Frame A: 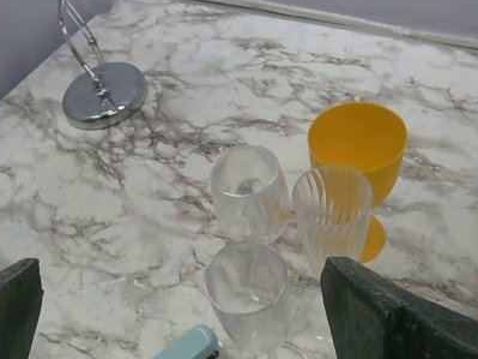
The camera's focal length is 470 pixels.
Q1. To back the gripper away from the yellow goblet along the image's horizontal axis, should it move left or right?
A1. Left

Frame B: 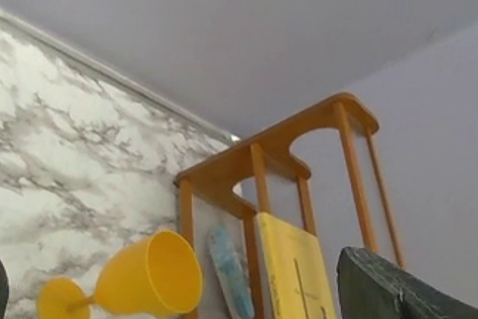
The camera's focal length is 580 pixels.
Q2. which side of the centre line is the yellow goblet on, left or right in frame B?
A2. Left

